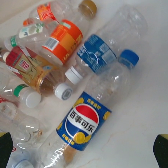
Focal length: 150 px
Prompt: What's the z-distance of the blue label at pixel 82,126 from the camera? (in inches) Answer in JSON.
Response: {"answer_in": 8.3}

